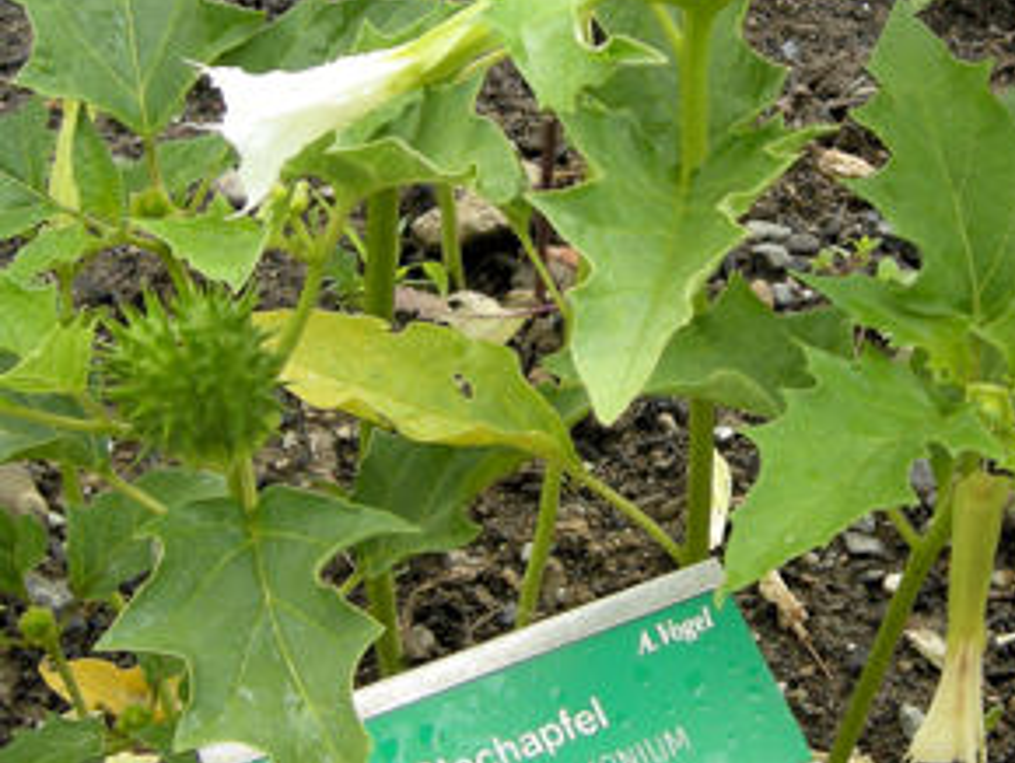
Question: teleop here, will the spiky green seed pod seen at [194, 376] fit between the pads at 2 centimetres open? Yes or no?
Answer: no

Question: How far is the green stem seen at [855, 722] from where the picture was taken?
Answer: approximately 97.3 centimetres

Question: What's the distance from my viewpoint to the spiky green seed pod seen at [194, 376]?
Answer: approximately 82.4 centimetres

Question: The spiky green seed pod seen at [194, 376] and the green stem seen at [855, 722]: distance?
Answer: approximately 25.4 centimetres

